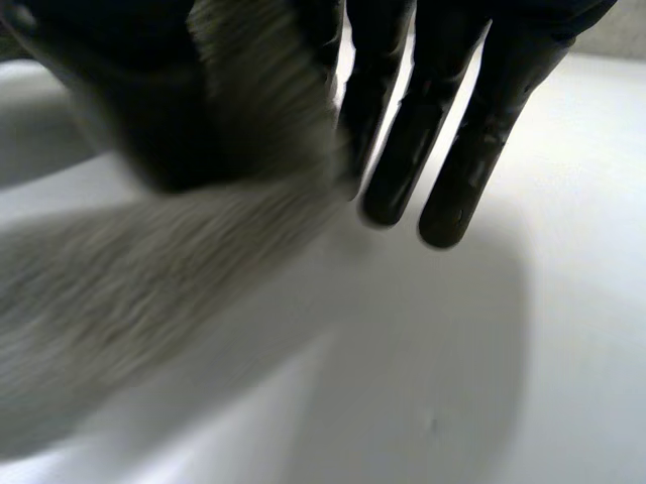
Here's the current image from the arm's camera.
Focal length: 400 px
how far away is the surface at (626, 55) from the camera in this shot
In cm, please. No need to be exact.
About 51 centimeters from the camera.
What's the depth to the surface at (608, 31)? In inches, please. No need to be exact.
About 20 inches from the camera.
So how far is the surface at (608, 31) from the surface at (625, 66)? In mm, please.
66 millimeters or so.
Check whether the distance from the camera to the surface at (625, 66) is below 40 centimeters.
No
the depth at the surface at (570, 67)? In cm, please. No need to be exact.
45 centimeters.
